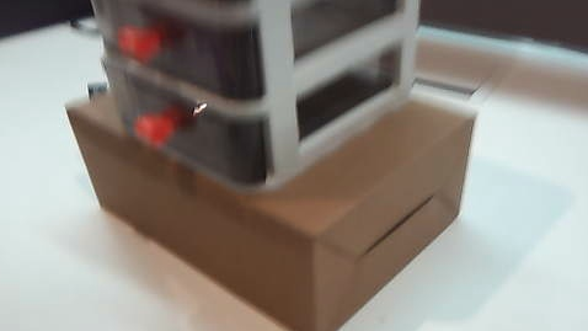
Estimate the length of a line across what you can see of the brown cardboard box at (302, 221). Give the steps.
Physical size ≈ 24.7 cm
Edge pixels: (123, 218), (448, 224)
Size in pixels = √((448 - 123)² + (224 - 218)²) = 325 px
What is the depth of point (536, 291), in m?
0.378
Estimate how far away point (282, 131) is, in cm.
30.1
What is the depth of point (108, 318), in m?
0.366
